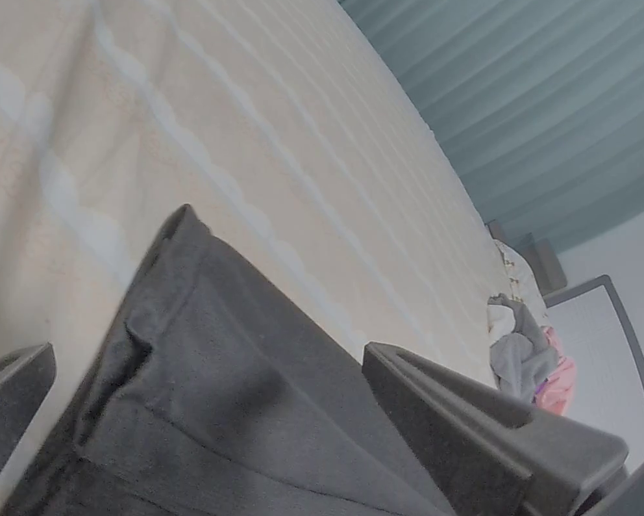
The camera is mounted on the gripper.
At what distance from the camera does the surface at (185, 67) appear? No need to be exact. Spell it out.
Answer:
seven inches
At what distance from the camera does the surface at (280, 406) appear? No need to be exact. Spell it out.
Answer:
six inches
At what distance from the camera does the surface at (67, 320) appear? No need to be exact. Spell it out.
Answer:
four inches
